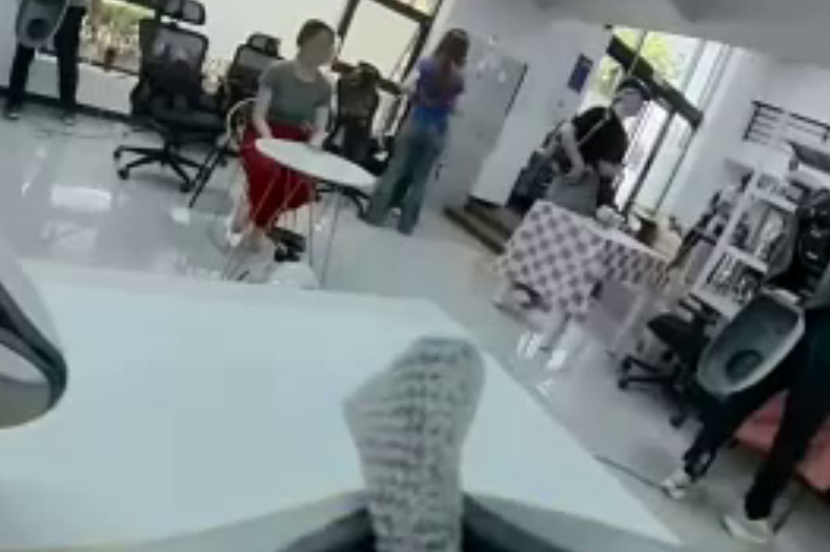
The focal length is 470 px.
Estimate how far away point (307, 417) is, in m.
0.357
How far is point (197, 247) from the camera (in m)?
2.379
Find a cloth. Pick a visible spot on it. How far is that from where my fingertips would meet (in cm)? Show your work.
Where the fingertips would meet: at (399, 477), depth ~ 10.7 cm
Cloth: at (557, 257), depth ~ 289.2 cm
Ahead = object depth - fingertip depth = 289.2 - 10.7 = 278.5 cm
Right of the fingertips ~ 80.3 cm
Down from the fingertips ~ -3.3 cm
Straight-line distance = sqrt(ahead**2 + right**2 + down**2) = sqrt(278.5**2 + 80.3**2 + (-3.3)**2) = 289.9 cm
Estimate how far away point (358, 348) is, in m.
0.479
